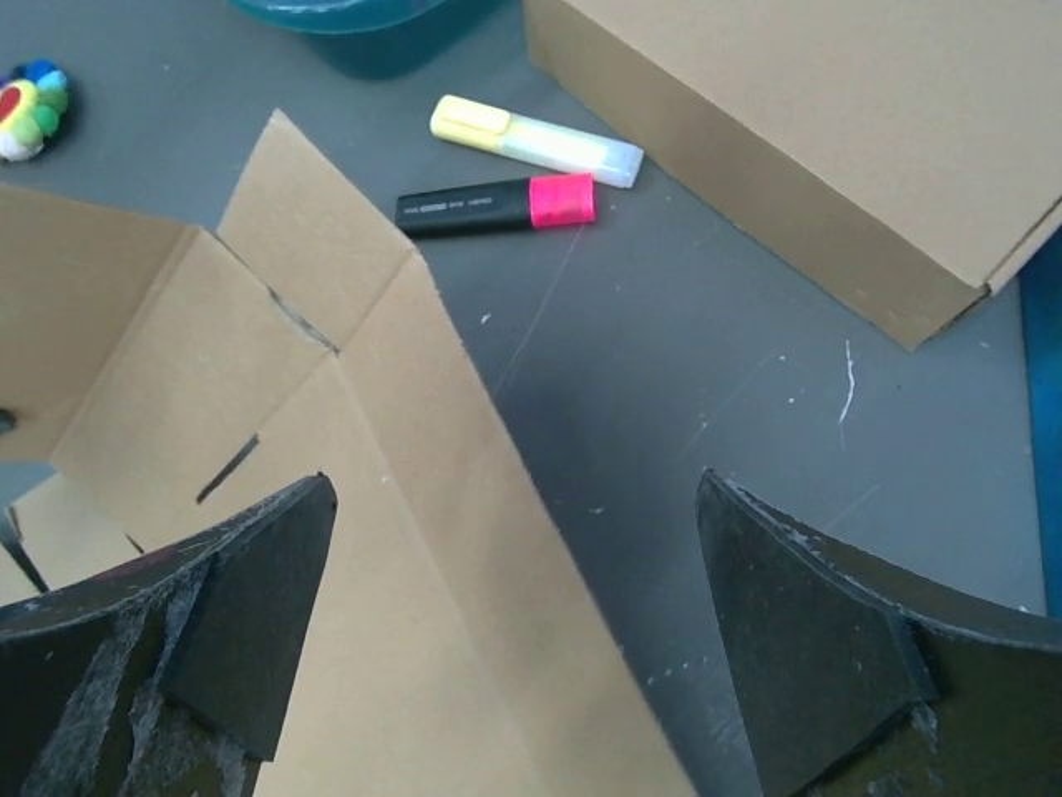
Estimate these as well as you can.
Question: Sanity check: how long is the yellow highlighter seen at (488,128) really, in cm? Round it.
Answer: About 11 centimetres.

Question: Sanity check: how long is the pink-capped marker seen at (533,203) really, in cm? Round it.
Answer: About 11 centimetres.

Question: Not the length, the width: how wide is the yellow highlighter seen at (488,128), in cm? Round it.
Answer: About 2 centimetres.

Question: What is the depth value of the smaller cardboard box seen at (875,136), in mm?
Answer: About 267 millimetres.

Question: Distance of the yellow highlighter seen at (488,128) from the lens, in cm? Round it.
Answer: About 34 centimetres.

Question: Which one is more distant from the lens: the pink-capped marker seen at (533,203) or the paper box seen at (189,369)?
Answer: The pink-capped marker.

